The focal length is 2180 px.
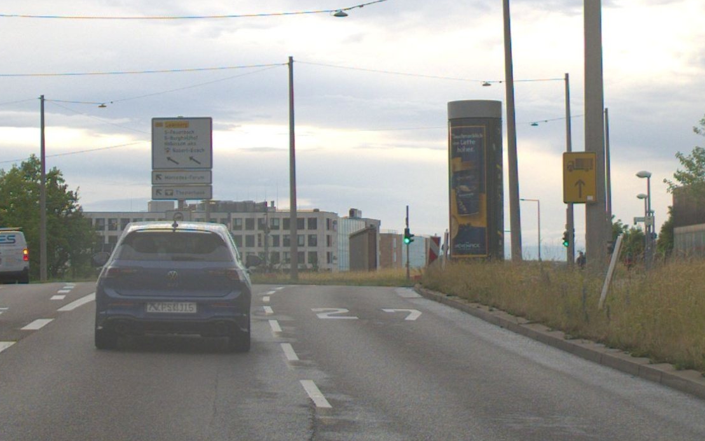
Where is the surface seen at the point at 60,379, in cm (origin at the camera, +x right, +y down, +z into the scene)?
(-248, 134, 1842)

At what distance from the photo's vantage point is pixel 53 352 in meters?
22.3

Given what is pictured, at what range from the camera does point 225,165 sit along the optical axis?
248ft

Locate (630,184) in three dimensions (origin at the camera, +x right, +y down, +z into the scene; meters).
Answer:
(4.90, -0.63, 38.56)

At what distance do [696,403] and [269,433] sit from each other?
450 centimetres

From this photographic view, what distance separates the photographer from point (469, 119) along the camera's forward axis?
2273 inches

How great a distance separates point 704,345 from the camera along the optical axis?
20.8 m

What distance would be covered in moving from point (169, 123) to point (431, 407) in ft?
194

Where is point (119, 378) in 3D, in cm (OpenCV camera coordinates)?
(-201, 135, 1870)

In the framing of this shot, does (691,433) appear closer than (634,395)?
Yes

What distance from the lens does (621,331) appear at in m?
24.7

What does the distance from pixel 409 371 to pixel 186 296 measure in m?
3.73

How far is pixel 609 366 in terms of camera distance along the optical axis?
70.1ft

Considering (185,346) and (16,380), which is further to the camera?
(185,346)

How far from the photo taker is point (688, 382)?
19.4 meters

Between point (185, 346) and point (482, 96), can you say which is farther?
point (482, 96)

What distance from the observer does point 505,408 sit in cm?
1656

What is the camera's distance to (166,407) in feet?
52.2

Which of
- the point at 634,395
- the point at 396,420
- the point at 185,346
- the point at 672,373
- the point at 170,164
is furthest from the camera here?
the point at 170,164

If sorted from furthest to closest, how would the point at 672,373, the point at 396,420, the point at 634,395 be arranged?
1. the point at 672,373
2. the point at 634,395
3. the point at 396,420

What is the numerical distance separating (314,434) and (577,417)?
2.61m

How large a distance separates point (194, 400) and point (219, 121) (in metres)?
59.1

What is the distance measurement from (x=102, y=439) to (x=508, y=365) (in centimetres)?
819
